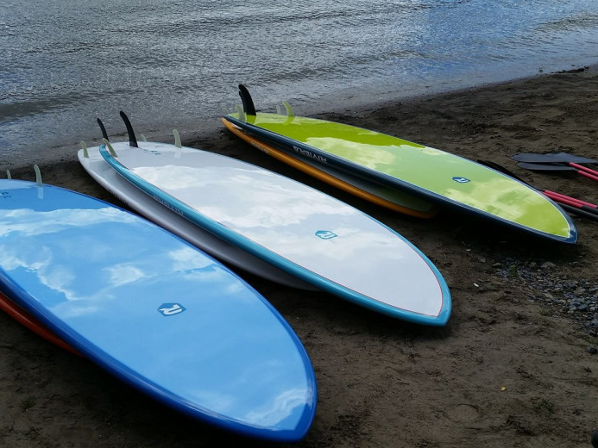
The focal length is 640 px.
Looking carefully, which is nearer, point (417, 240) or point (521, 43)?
point (417, 240)

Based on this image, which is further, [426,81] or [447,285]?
[426,81]

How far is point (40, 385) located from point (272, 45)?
762 centimetres

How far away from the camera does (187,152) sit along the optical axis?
5137mm

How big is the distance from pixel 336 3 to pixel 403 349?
1050cm

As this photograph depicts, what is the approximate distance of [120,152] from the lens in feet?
16.8

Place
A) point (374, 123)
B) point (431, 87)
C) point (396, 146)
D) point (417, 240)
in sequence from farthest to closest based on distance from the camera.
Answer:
point (431, 87) → point (374, 123) → point (396, 146) → point (417, 240)

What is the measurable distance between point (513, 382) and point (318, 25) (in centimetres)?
898

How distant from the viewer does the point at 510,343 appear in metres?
3.23

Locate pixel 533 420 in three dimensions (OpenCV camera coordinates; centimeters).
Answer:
(99, 83, 269)

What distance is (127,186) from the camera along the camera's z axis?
187 inches

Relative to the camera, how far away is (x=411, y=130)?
6441 mm

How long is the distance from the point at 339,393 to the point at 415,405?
343mm

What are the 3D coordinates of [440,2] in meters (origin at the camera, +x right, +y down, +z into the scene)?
(3.00, -4.71, 13.52)

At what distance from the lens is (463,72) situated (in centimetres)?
916

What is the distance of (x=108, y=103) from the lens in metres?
7.47

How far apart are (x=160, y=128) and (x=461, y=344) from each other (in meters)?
4.58

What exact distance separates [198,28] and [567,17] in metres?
7.33

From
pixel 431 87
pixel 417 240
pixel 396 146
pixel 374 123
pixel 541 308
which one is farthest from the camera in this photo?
pixel 431 87

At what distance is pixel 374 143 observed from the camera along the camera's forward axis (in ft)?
17.2

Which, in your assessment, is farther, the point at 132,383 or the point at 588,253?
the point at 588,253

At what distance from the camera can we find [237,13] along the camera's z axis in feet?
37.0

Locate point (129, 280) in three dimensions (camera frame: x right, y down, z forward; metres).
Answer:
(-0.85, 0.28, 3.20)
